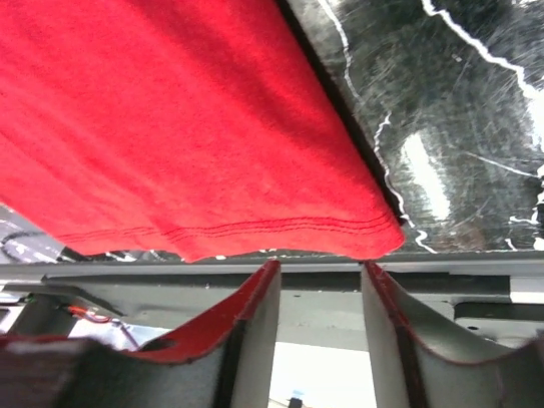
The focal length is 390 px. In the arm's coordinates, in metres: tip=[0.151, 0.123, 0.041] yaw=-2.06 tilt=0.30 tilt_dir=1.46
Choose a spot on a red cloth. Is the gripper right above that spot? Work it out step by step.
Red cloth: at (170, 122)
Spot straight below the gripper: (337, 213)
Gap right in the image ≈ -0.064 m
Gap up in the image ≈ 0.034 m
Image right, in the arm's axes = (cos(yaw), sin(yaw)) = (cos(-2.06), sin(-2.06)) = (-0.470, -0.883)
Image up, in the arm's axes = (-sin(yaw), cos(yaw)) = (0.883, -0.470)
Move = gap right · image right + gap up · image up = -0.064 · (-0.470, -0.883) + 0.034 · (0.883, -0.470) = (0.060, 0.041) m
Goal = tip + move = (0.151, 0.123) + (0.060, 0.041) = (0.211, 0.164) m
Length of the move = √(0.060² + 0.041²) = 0.073 m
Lined up (within 0.02 m)? 0.073 ≥ 0.02, so no
